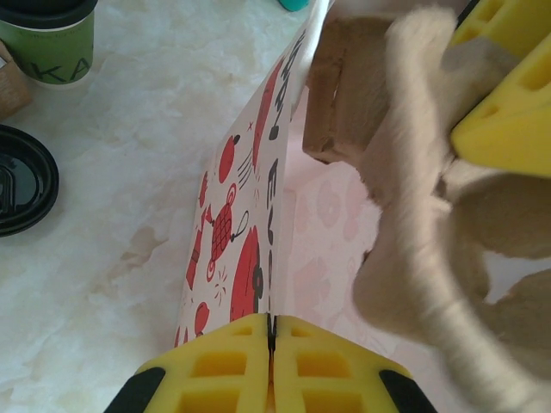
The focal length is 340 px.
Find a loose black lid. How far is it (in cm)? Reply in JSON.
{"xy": [18, 176], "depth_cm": 27.8}
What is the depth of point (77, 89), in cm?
33.0
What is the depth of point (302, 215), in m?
0.36
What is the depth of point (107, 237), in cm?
30.8
